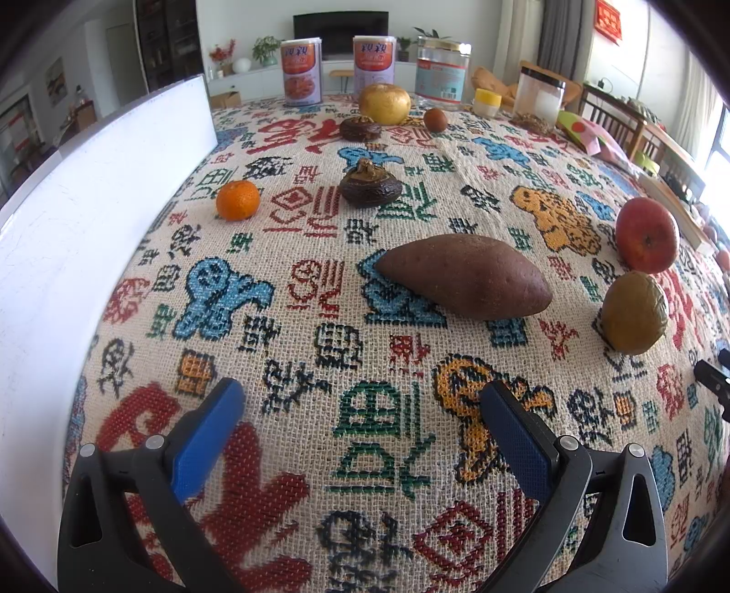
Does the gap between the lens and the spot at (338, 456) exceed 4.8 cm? Yes
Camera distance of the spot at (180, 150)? The spot at (180, 150) appears at a camera distance of 20.5 cm.
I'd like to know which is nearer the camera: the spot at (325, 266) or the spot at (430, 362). When the spot at (325, 266) and the spot at (430, 362) are compared by distance to the camera, the closer is the spot at (430, 362).
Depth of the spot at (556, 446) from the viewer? Along the camera's viewing axis, the spot at (556, 446) is 6.1 cm out.
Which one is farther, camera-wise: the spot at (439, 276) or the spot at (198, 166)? Of the two, the spot at (439, 276) and the spot at (198, 166), the farther is the spot at (198, 166).
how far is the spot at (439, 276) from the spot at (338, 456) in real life The direct distance between the spot at (338, 456) and the spot at (439, 276) works out to 8.6 cm.
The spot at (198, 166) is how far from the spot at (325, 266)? The segment joining the spot at (325, 266) and the spot at (198, 166) has a length of 22.4 cm.
